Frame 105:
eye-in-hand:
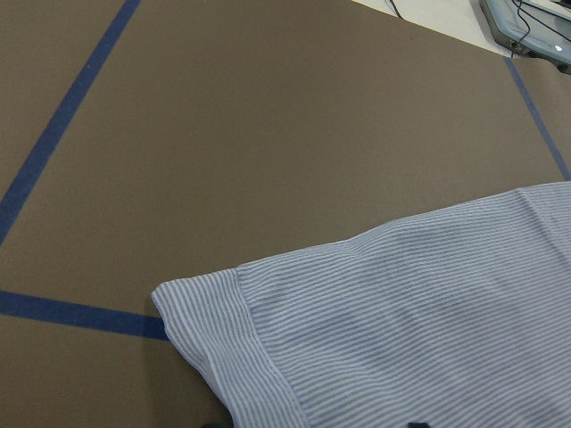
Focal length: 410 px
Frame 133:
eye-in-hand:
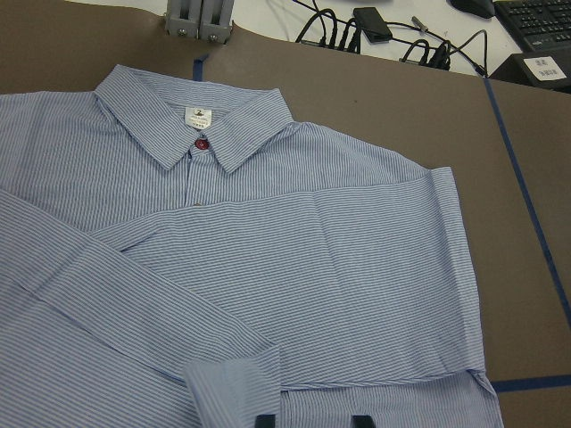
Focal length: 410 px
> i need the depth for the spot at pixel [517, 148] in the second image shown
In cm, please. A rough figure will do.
54 cm
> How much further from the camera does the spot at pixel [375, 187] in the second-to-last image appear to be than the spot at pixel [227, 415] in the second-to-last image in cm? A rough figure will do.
11 cm
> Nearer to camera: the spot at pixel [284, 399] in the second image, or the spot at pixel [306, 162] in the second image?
The spot at pixel [284, 399] in the second image
